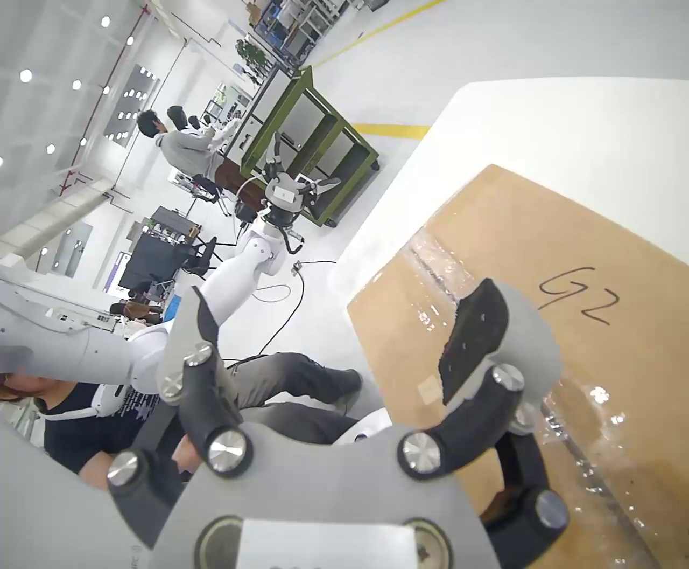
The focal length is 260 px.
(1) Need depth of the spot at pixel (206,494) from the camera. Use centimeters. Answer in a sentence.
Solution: Looking through the camera, the spot at pixel (206,494) is about 5.1 centimeters away.
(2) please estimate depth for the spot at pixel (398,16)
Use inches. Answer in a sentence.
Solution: The spot at pixel (398,16) has a depth from the camera of 106.0 inches.
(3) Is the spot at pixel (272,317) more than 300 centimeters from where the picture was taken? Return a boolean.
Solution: false
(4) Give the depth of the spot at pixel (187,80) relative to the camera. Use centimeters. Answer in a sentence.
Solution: The spot at pixel (187,80) has a depth from the camera of 534.3 centimeters.
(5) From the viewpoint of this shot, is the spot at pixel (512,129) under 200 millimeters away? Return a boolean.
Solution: false
